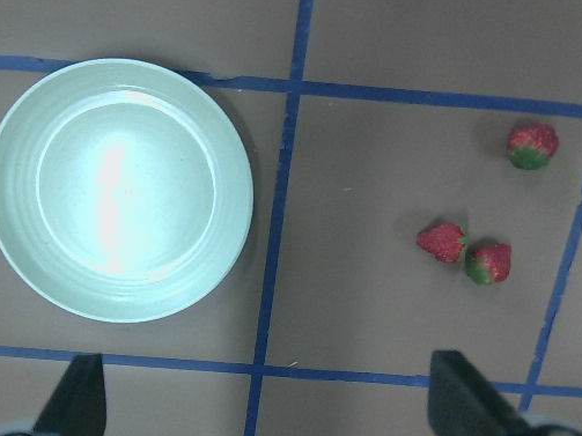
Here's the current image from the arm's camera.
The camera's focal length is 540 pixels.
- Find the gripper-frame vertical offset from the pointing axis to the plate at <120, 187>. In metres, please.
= 0.018 up
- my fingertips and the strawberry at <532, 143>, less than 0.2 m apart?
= no
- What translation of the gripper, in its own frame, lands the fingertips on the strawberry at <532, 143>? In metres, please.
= 0.201 right, 0.053 up, 0.246 forward
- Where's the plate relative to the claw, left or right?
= left
